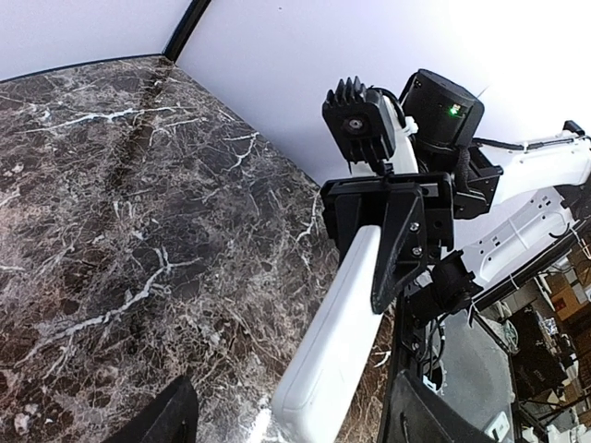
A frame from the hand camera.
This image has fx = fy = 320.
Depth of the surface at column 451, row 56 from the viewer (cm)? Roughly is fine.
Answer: The camera is separated from the surface at column 451, row 56 by 51 cm.
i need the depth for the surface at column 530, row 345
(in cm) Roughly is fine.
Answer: From the viewpoint of this photo, the surface at column 530, row 345 is 248 cm away.
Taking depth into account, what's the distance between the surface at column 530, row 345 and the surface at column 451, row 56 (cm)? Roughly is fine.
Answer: The estimated distance from the surface at column 451, row 56 to the surface at column 530, row 345 is 339 cm.
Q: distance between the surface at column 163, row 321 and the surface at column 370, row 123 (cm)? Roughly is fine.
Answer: From the surface at column 163, row 321 to the surface at column 370, row 123 it is 25 cm.
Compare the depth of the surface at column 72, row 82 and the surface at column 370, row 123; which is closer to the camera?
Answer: Between the surface at column 72, row 82 and the surface at column 370, row 123, the one closer to the camera is the surface at column 370, row 123.
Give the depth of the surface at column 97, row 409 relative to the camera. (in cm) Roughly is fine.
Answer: From the lens, the surface at column 97, row 409 is about 19 cm away.
